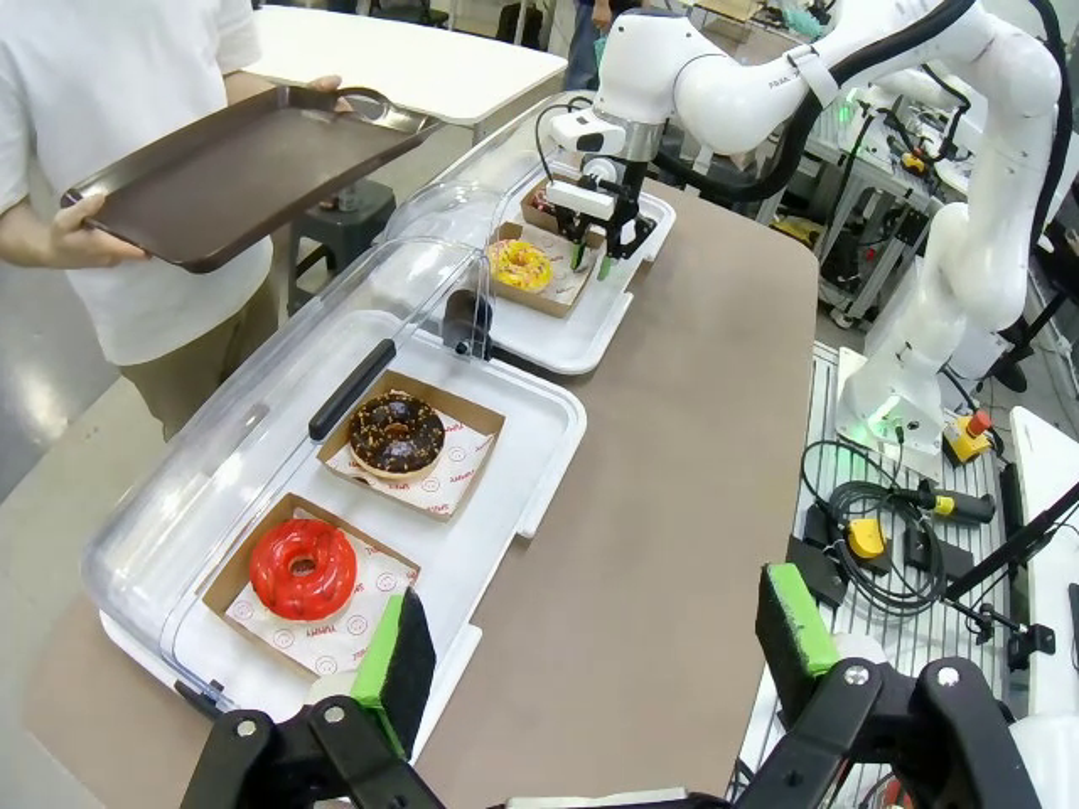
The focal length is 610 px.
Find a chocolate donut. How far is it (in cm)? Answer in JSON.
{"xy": [395, 430], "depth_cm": 57.2}
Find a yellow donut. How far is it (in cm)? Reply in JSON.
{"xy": [518, 262], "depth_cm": 77.7}
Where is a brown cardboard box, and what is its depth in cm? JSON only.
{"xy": [489, 422], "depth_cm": 61.9}
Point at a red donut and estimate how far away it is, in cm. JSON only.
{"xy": [305, 560], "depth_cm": 48.5}
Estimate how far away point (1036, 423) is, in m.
0.954
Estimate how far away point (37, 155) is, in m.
0.483
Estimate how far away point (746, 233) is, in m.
1.000
